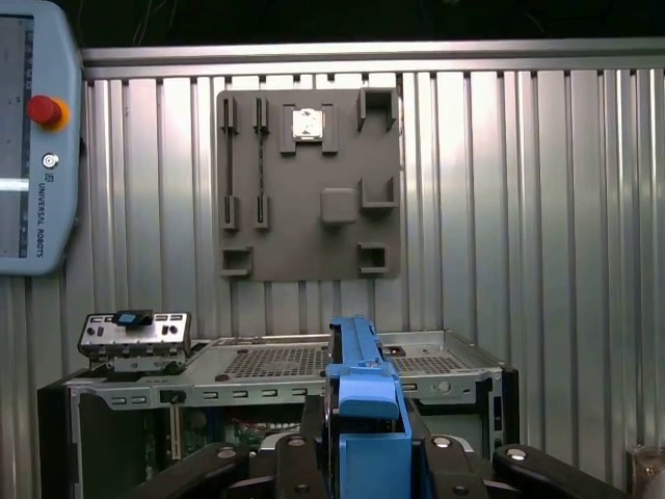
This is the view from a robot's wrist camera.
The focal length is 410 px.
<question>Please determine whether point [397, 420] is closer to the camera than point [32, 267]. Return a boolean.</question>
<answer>True</answer>
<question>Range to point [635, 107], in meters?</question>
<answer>0.479m</answer>
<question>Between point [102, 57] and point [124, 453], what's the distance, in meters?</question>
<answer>0.432m</answer>
